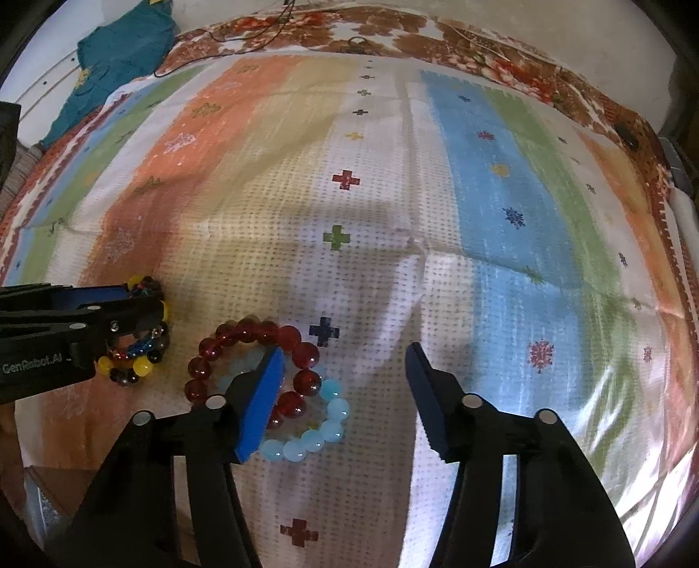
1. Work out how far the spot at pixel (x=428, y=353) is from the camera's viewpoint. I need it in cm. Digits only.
13.8
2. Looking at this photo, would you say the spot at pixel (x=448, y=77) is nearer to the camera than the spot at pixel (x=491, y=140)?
no
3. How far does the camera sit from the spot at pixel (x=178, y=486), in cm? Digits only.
9.8
